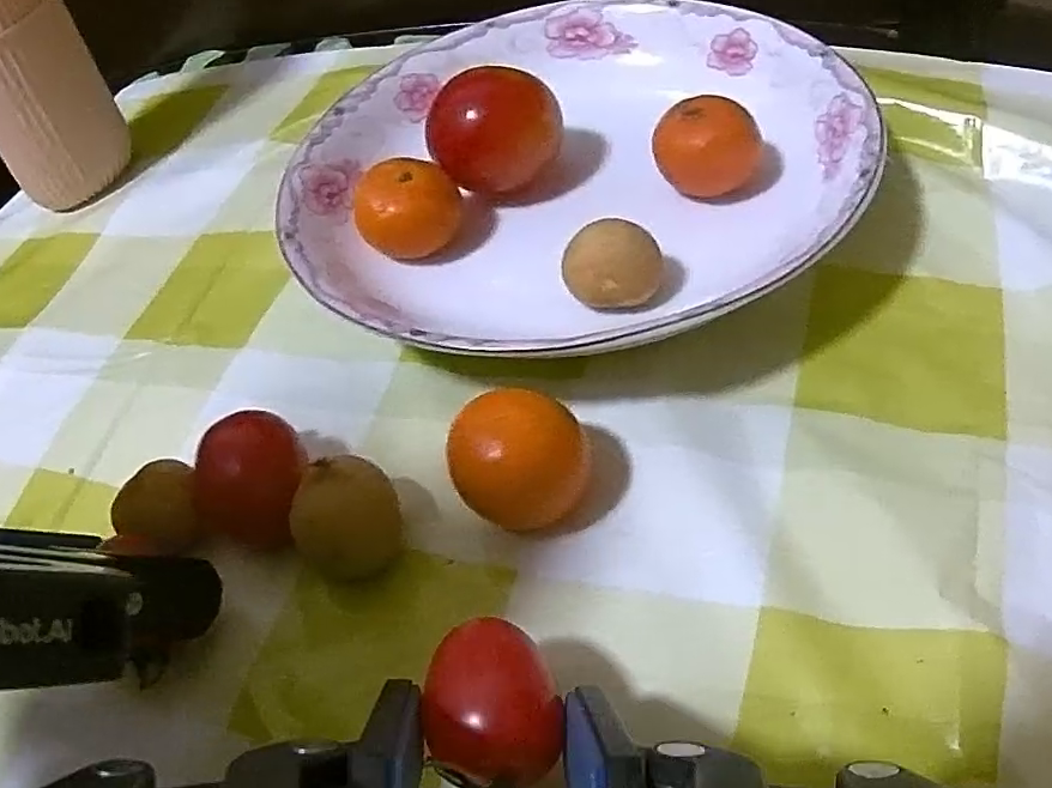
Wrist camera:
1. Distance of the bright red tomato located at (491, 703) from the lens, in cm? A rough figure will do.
14 centimetres.
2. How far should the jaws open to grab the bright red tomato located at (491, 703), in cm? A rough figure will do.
3 centimetres.
